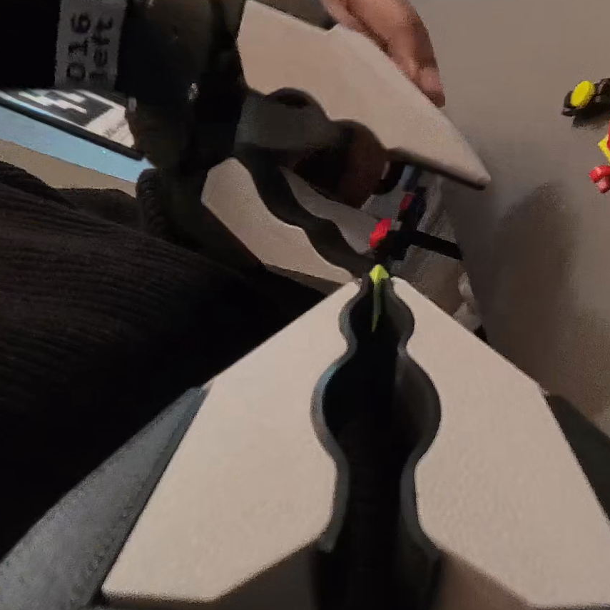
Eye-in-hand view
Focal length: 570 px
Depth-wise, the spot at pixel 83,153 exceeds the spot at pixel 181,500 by 3658 mm.
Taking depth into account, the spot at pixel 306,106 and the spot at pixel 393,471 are 132 mm apart.
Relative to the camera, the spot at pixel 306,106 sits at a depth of 196 mm.
